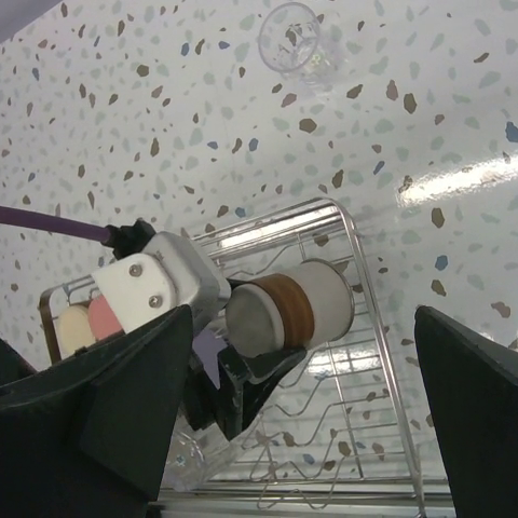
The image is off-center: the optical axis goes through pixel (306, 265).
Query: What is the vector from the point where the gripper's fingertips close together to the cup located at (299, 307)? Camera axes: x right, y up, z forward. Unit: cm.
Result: -0.4, -1.3, 17.2
